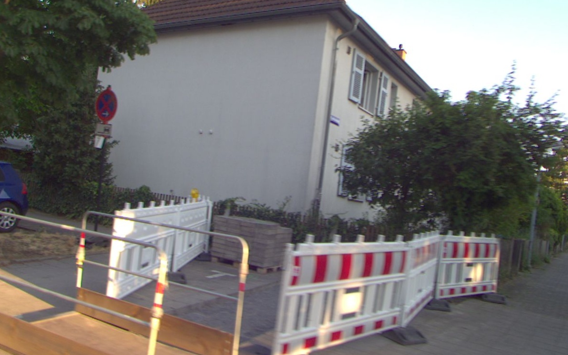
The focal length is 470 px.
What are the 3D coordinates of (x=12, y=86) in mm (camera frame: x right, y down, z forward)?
(-4910, -1576, 8555)

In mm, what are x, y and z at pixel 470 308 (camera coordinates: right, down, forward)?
(3051, 2057, 7690)

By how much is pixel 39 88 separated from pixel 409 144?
22.7 feet

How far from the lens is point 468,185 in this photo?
8.16m

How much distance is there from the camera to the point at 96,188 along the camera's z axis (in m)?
13.0

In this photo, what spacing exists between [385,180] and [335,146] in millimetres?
3944

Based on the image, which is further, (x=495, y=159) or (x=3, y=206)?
(x=3, y=206)

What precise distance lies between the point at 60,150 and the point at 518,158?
11.7 m

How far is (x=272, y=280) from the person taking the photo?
822cm

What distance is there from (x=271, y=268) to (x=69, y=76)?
4.82m

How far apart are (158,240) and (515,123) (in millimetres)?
6584

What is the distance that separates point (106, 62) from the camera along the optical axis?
8381mm

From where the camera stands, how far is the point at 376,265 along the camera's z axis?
4913mm

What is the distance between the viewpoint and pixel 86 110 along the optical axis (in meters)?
13.7

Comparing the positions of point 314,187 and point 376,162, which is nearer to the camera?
point 376,162

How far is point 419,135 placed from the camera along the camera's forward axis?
871 cm

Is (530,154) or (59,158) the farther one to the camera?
(59,158)

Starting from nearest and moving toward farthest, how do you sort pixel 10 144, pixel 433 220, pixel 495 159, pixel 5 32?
pixel 5 32 → pixel 495 159 → pixel 433 220 → pixel 10 144

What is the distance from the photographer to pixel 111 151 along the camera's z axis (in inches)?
615

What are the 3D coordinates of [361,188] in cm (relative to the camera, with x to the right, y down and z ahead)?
(155, 21, 950)

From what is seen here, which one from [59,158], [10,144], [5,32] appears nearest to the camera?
[5,32]

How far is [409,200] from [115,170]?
10.2 m

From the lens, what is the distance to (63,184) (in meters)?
13.4
